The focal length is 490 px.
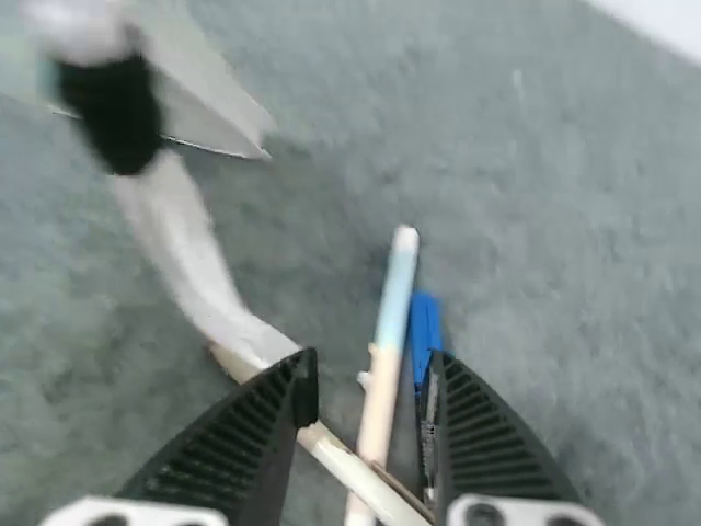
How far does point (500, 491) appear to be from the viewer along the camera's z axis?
0.080 m

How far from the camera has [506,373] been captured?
0.705 feet

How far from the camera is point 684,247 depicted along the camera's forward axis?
0.801 feet

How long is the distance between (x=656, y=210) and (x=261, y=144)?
203 mm

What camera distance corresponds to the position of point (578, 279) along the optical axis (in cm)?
23.4

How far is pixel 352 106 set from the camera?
269 mm

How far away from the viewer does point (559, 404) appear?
211 mm

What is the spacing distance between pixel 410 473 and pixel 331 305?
0.077 metres

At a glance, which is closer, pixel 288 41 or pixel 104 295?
pixel 104 295

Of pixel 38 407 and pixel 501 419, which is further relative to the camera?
pixel 38 407

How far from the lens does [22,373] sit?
0.672 ft

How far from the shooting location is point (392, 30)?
0.298m

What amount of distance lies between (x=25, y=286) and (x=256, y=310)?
0.102 m

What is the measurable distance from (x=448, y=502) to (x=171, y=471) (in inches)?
1.80

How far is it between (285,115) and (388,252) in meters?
0.096

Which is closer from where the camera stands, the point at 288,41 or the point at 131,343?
the point at 131,343

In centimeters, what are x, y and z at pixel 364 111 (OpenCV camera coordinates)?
(0.2, -8.3, 26.8)

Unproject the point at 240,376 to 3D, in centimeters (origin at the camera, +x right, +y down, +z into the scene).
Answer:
(-4.8, 4.6, 20.0)

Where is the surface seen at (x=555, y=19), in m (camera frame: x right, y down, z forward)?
(0.124, -0.155, 0.315)

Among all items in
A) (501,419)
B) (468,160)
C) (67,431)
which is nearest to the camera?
(501,419)

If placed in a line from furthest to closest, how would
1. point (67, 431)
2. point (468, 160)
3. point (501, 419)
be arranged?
point (468, 160) → point (67, 431) → point (501, 419)

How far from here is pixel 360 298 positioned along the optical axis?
22.3cm
